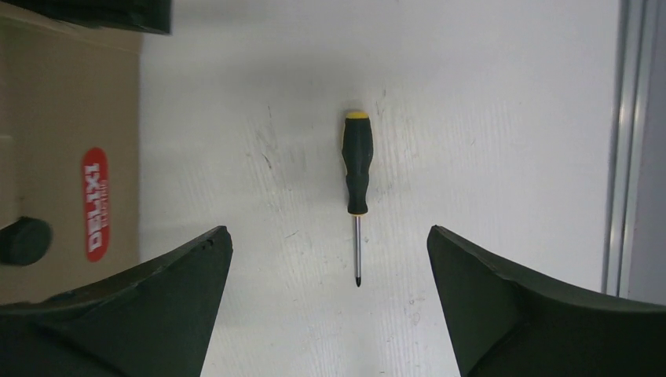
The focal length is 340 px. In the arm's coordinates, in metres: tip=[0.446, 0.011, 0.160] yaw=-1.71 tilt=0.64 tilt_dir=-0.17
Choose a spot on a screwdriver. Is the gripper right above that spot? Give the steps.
Screwdriver: at (355, 165)
Going straight down, the gripper lands at: (327, 171)
Gap right in the image: about 0.022 m
Gap up in the image: about 0.009 m
Image right, in the arm's axes = (cos(yaw), sin(yaw)) = (cos(-1.71), sin(-1.71)) = (-0.139, -0.990)
Image up, in the arm's axes = (-sin(yaw), cos(yaw)) = (0.990, -0.139)
Move = gap right * image right + gap up * image up = 0.022 * (-0.139, -0.990) + 0.009 * (0.990, -0.139) = (0.006, -0.023) m
Goal = tip + move = (0.446, 0.011) + (0.006, -0.023) = (0.452, -0.012) m
Distance to move = sqrt(0.006^2 + (-0.023)^2) = 0.024 m
Lined up (within 0.02 m)? 0.024 >= 0.02, so no
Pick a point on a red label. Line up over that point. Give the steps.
Red label: at (94, 203)
Going straight down, the gripper lands at: (327, 171)
Gap right in the image: about -0.152 m
Gap up in the image: about -0.007 m
Image right, in the arm's axes = (cos(yaw), sin(yaw)) = (cos(-1.71), sin(-1.71)) = (-0.139, -0.990)
Image up, in the arm's axes = (-sin(yaw), cos(yaw)) = (0.990, -0.139)
Move = gap right * image right + gap up * image up = -0.152 * (-0.139, -0.990) + (-0.007) * (0.990, -0.139) = (0.014, 0.151) m
Goal = tip + move = (0.446, 0.011) + (0.014, 0.151) = (0.460, 0.162) m
Distance to move = sqrt(0.014^2 + 0.151^2) = 0.152 m
Lined up before moving (within 0.02 m)? 0.152 >= 0.02, so no
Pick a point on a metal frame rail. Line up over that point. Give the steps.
Metal frame rail: at (629, 141)
Going straight down, the gripper lands at: (327, 171)
Gap right in the image: about 0.265 m
Gap up in the image: about 0.025 m
Image right, in the arm's axes = (cos(yaw), sin(yaw)) = (cos(-1.71), sin(-1.71)) = (-0.139, -0.990)
Image up, in the arm's axes = (-sin(yaw), cos(yaw)) = (0.990, -0.139)
Move = gap right * image right + gap up * image up = 0.265 * (-0.139, -0.990) + 0.025 * (0.990, -0.139) = (-0.012, -0.266) m
Goal = tip + move = (0.446, 0.011) + (-0.012, -0.266) = (0.434, -0.255) m
Distance to move = sqrt((-0.012)^2 + (-0.266)^2) = 0.266 m
Lined up before moving (within 0.02 m)? 0.266 >= 0.02, so no
